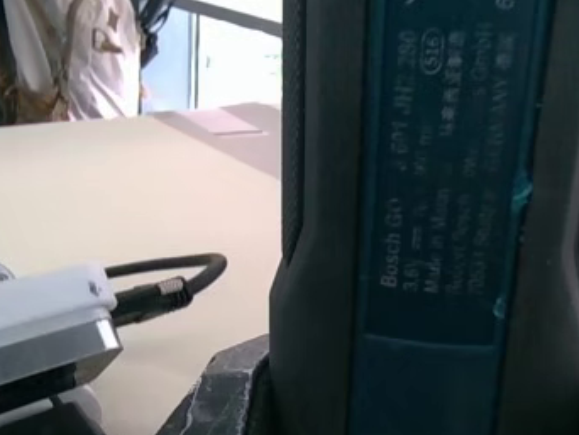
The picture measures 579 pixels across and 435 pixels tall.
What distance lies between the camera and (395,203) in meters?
0.061

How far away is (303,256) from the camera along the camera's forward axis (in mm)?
67

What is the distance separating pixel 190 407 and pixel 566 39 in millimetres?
52

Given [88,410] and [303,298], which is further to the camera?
[88,410]

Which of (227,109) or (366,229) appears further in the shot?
(227,109)

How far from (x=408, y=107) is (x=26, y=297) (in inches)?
6.16

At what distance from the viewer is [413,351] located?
64 millimetres

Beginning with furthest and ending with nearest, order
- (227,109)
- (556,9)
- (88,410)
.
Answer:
(227,109) → (88,410) → (556,9)

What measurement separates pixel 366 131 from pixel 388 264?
0.041 ft

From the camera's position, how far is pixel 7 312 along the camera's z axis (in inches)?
7.24

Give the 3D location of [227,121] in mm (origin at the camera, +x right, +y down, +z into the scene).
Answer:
(-68, -109, 791)

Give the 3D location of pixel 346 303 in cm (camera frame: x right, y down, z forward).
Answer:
(0.6, 0.8, 6.5)

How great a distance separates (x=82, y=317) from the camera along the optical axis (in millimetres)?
191

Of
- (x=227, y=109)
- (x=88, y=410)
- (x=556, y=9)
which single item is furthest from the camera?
(x=227, y=109)

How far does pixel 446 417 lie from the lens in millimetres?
65

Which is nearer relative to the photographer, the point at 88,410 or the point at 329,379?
the point at 329,379

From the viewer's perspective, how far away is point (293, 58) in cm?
6.6

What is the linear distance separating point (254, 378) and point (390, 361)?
0.065 feet

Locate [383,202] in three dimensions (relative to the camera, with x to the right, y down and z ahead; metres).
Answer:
(0.009, -0.001, 0.062)

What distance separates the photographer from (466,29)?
0.058m

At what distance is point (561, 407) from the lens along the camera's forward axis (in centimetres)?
6.7
